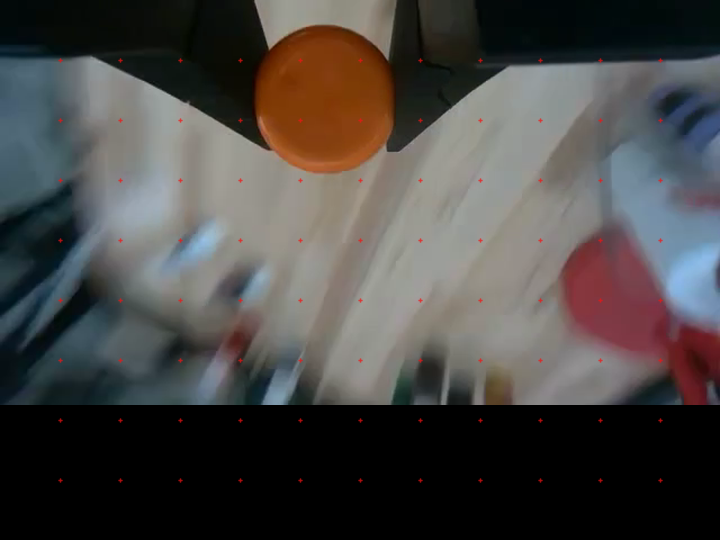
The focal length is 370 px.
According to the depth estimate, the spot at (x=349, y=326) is 493 millimeters from the camera.
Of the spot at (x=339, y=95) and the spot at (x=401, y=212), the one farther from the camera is the spot at (x=401, y=212).
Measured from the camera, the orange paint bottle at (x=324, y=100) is 79 millimeters away.
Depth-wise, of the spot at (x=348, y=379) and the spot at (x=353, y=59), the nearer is the spot at (x=353, y=59).
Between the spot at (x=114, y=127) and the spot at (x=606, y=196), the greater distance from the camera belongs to the spot at (x=114, y=127).
